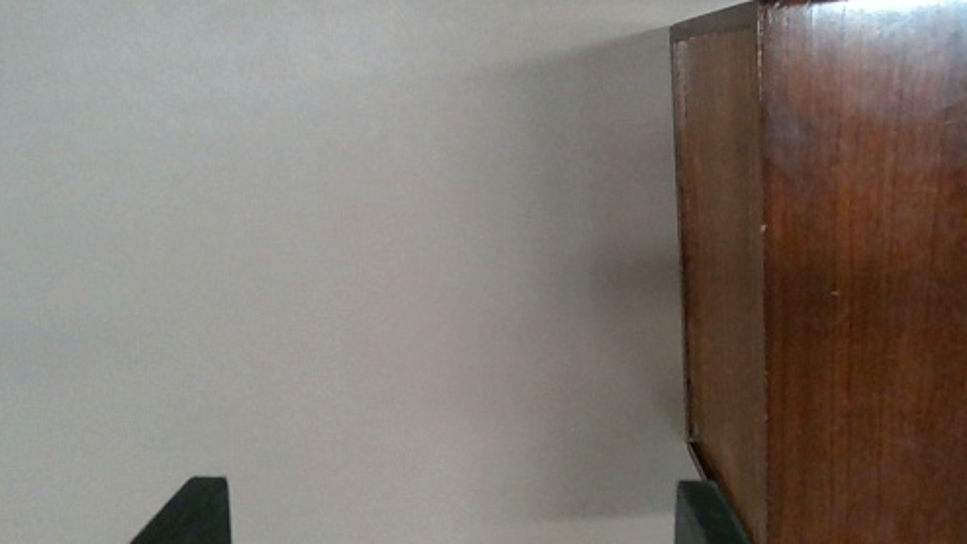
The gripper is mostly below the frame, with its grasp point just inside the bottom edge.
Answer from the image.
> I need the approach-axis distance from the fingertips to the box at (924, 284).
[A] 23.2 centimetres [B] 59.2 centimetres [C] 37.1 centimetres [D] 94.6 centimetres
A
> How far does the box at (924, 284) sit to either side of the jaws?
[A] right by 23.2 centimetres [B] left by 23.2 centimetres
A
